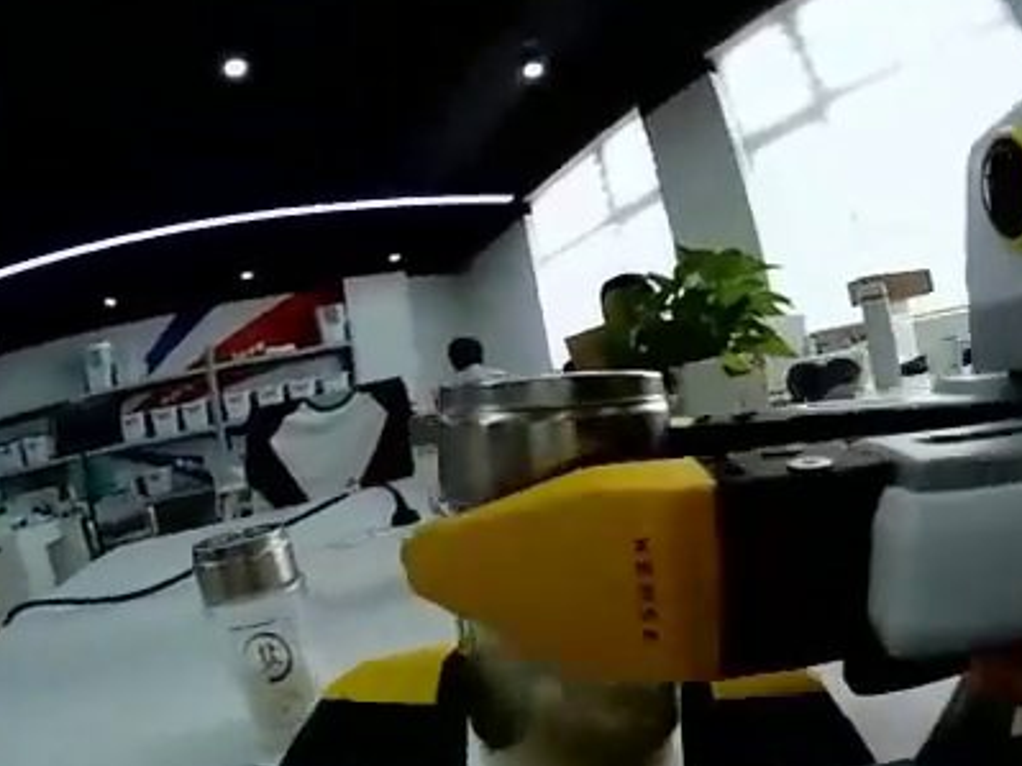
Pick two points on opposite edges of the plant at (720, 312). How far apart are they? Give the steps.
Physical span ~ 31.9 cm
Endpoints: (626, 312), (779, 312)
Span in the image = 779 - 626 = 153 px
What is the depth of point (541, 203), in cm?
438.2
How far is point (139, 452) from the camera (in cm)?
371.8
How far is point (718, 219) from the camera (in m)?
2.827
